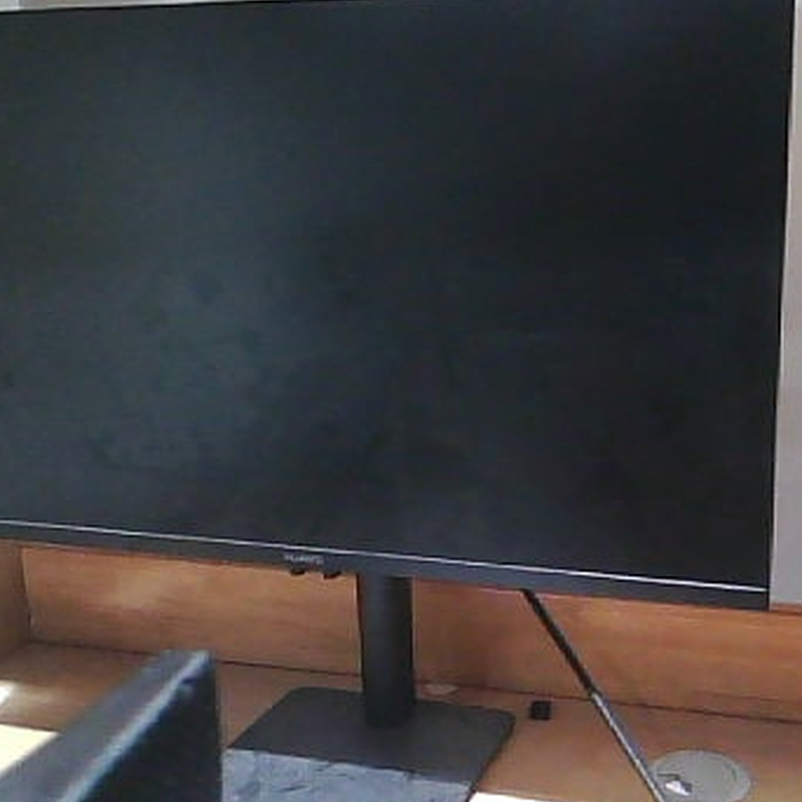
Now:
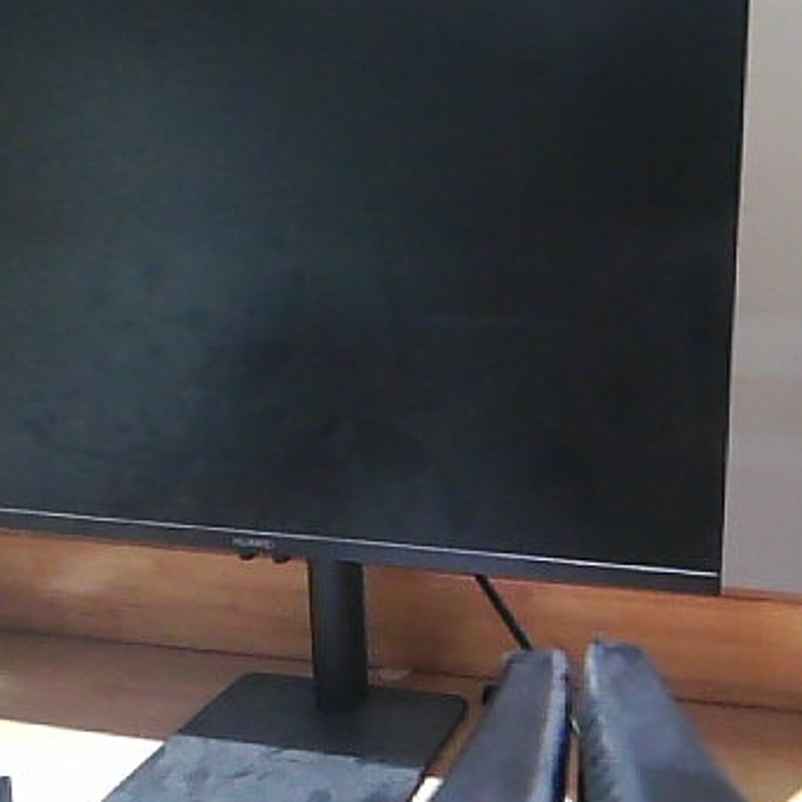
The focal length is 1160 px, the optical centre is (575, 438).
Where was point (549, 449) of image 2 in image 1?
[596, 465]
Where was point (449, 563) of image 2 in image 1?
[496, 579]
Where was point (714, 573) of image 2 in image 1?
[762, 588]
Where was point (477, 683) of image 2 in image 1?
[525, 699]
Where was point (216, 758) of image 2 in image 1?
[268, 772]
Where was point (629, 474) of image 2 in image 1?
[677, 490]
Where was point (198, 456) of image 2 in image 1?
[249, 473]
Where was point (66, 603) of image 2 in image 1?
[120, 618]
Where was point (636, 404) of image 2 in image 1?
[683, 420]
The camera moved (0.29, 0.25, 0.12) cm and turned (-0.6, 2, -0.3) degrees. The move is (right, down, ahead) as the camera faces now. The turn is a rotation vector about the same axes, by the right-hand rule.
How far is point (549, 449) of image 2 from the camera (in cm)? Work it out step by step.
Same point in image 1: (596, 465)
Lens distortion: small
Without the rotation = (596, 465) rotated by (0.6, -2, 0.3) degrees = (555, 453)
Shift in x = 555 - 549 = 6 px, too small to triangulate
Depth by eye: about 62.6 cm
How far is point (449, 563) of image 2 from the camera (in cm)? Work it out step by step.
Same point in image 1: (496, 579)
Lens distortion: small
Without the rotation = (496, 579) rotated by (0.6, -2, 0.3) degrees = (455, 567)
Shift in x = 455 - 449 = 6 px, too small to triangulate
Depth by eye: about 65.2 cm
